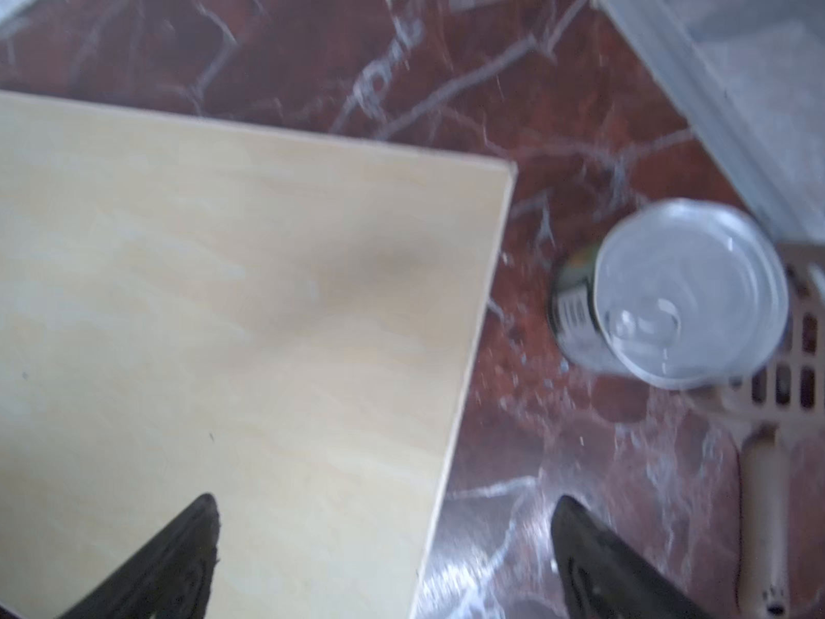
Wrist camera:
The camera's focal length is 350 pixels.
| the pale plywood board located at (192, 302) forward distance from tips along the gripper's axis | 4.7 in. |
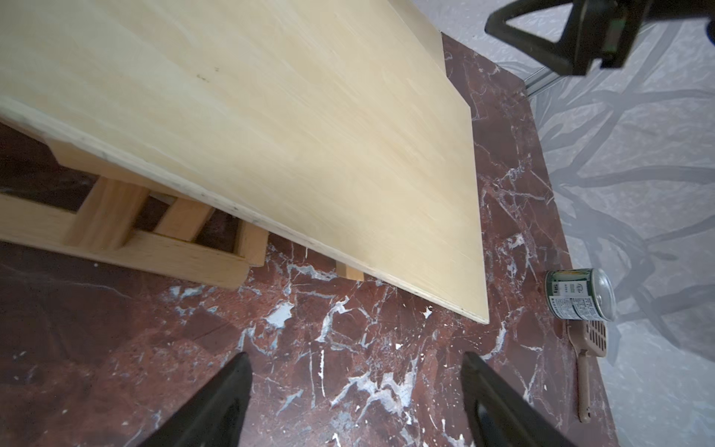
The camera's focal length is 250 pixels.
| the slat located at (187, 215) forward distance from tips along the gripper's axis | 2.9 in. |
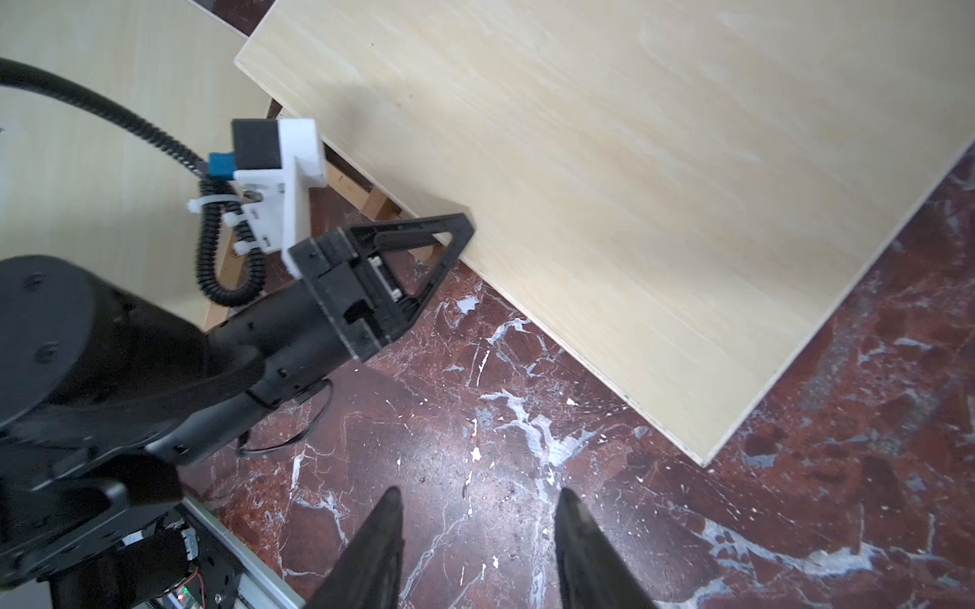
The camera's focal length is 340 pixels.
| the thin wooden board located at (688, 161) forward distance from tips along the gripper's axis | 6.6 in. |
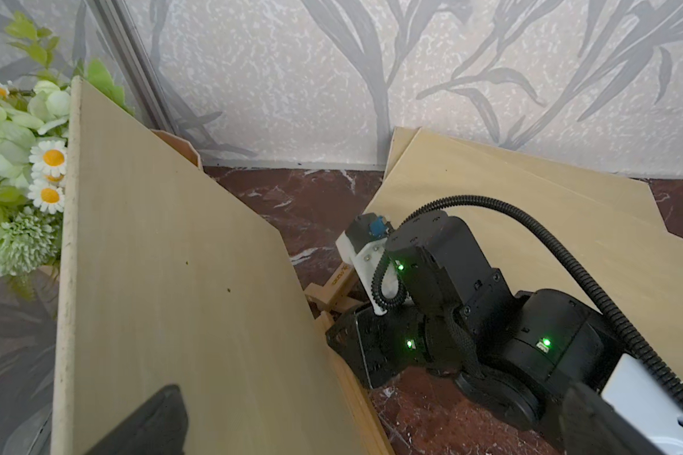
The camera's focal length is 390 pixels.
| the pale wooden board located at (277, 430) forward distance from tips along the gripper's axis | 3.6 in. |
